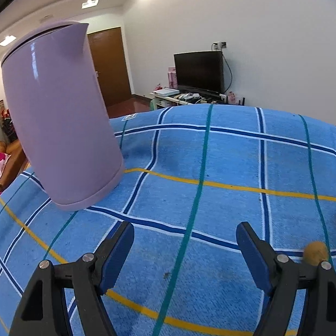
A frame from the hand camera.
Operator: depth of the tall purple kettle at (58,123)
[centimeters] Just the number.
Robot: 14.5
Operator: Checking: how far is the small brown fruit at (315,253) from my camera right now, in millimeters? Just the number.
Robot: 83
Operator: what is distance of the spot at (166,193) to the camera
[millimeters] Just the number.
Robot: 195
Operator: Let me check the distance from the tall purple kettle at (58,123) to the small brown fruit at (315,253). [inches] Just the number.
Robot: 10.8
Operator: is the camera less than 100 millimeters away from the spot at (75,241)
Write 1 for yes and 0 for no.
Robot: 0
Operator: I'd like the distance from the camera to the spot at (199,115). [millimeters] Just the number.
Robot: 244
